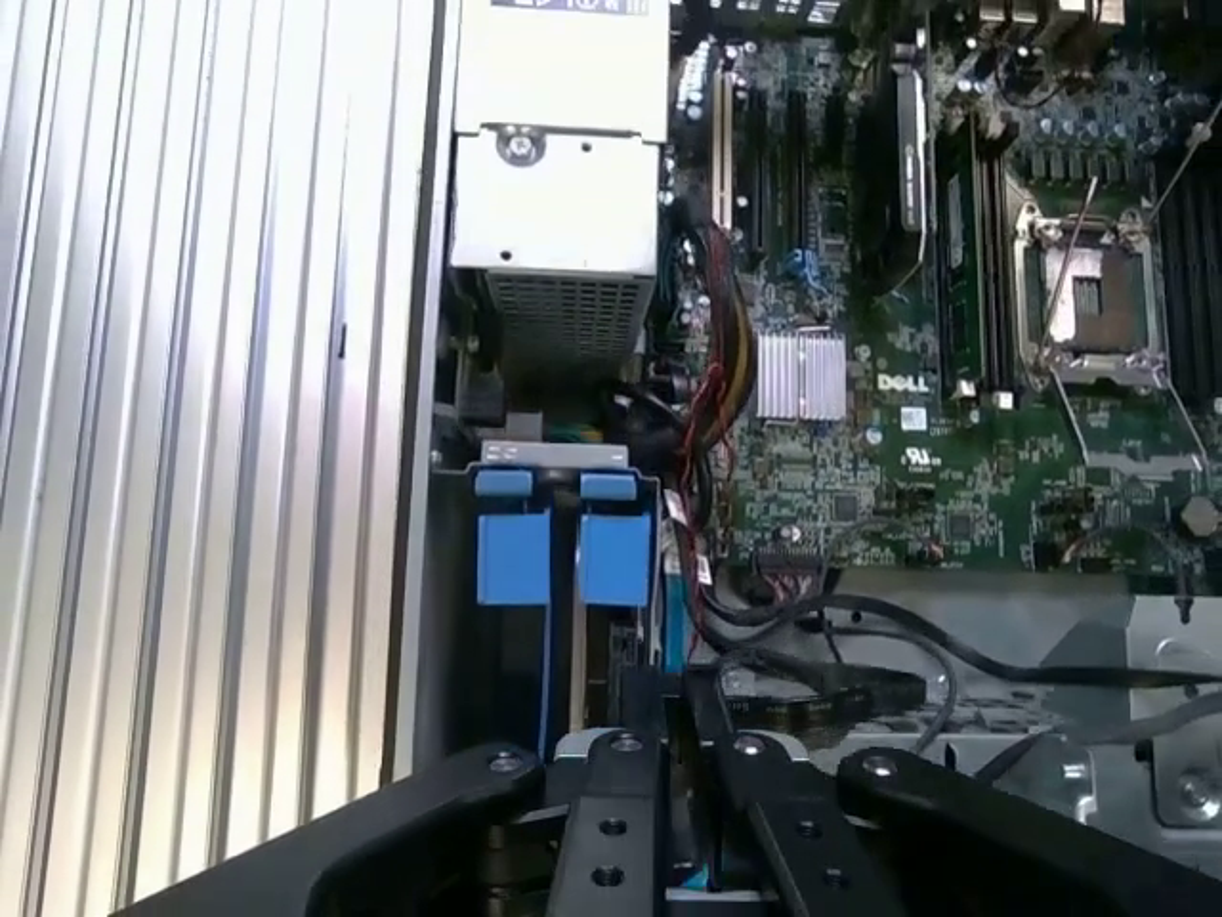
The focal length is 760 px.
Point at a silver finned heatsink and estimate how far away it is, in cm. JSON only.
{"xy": [804, 367], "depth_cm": 37.2}
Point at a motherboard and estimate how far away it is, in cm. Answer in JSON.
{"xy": [974, 402], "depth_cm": 37.6}
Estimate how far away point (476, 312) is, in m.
0.254
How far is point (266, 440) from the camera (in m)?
0.377
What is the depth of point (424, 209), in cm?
22.0
